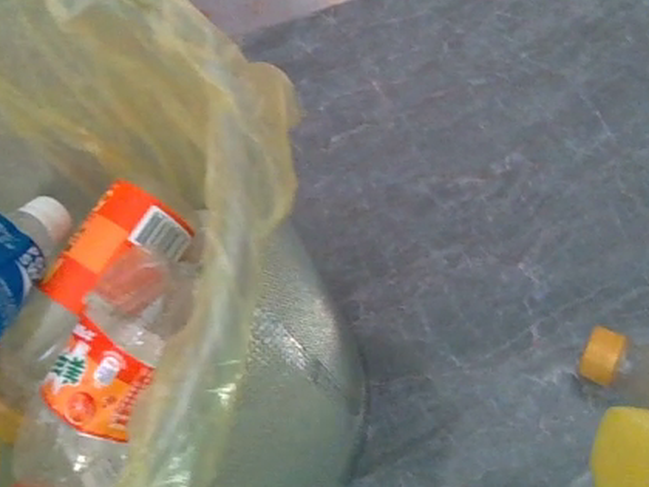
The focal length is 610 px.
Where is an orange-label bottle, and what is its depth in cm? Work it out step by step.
Position in the image: (95, 382)
Opposite edges: (76, 427), (120, 349)
Apparent span = sqrt((120 - 76)^2 + (427 - 349)^2) = 90 px
True span: about 4.0 cm
Distance = focal length * true span / apparent span = 610 * 4.0 / 90 = 27.1 cm
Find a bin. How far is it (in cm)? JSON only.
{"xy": [57, 68], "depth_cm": 29.0}
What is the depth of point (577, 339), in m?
0.382
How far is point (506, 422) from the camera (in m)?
0.372
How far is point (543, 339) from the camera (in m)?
0.388
